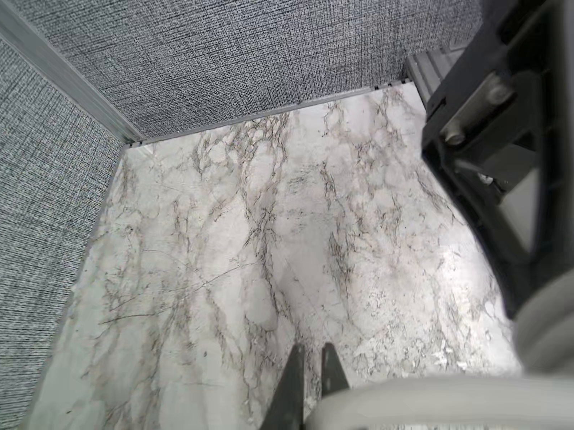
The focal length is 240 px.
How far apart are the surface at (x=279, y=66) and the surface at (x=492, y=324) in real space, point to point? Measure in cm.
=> ~57.6 cm
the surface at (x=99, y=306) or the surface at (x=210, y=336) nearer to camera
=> the surface at (x=210, y=336)
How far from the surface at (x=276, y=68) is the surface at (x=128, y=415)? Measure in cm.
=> ~62.9 cm
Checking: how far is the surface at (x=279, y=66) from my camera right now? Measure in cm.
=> ~54.1 cm
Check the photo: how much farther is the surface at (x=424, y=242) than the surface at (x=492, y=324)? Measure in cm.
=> ~6.5 cm
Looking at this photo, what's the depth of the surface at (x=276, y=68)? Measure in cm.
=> ~54.5 cm
